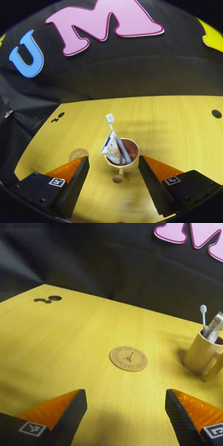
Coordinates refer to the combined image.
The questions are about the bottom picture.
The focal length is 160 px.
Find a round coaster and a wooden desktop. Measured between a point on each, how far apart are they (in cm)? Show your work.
Round coaster: pixel (128, 358), depth ≈ 34.7 cm
Wooden desktop: pixel (8, 358), depth ≈ 23.9 cm
Offset across the image ≈ 23.2 cm
Depth offset = 34.7 - 23.9 = 10.8 cm
Straight-line distance = √(offset across the image² + depth offset²) = √(23.2² + 10.8²) = 25.6 cm
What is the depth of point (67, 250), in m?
0.542
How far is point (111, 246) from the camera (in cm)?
52.7
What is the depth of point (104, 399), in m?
0.230
